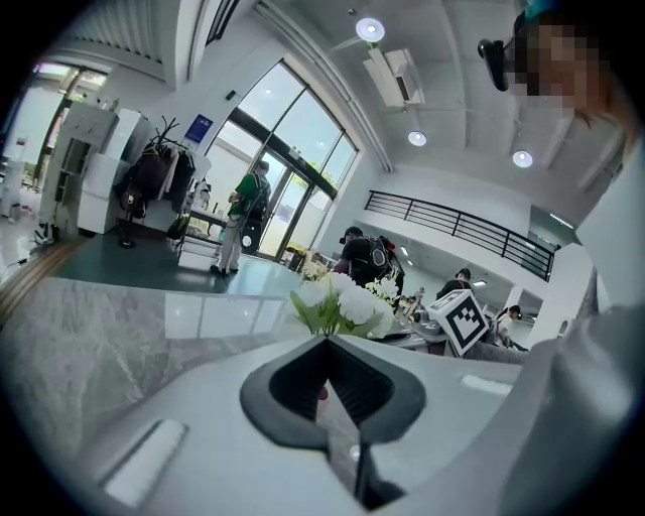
pixel (213, 243) further from lens than pixel (371, 152)

no

pixel (338, 220) further from lens than pixel (258, 323)

yes

pixel (437, 280) further from lens than pixel (326, 150)

yes

